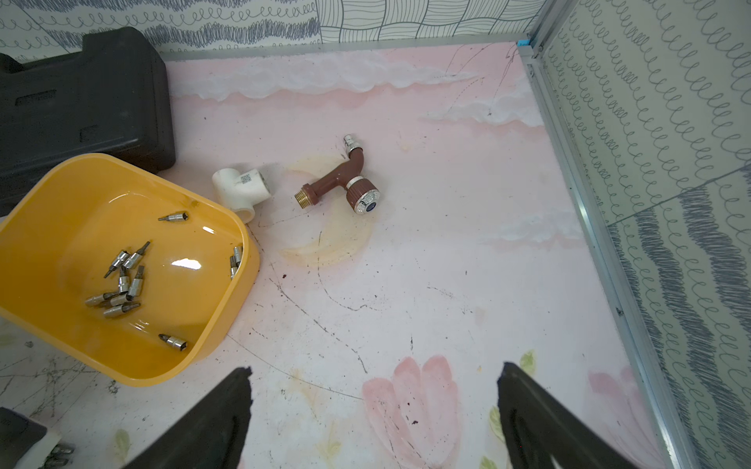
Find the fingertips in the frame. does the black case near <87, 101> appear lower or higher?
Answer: The black case near <87, 101> is higher in the frame.
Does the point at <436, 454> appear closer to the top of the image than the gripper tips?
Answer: No.
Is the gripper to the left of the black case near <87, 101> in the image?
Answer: No
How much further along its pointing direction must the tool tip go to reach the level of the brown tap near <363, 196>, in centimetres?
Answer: Something like 23.4 cm.
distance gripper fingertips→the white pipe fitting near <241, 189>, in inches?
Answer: About 11.2 in.
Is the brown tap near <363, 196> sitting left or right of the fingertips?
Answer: Left, no doubt.
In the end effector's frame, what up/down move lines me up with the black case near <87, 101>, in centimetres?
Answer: Move 7.5 cm up.
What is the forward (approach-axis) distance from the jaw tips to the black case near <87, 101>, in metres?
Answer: Around 0.276 m to go.
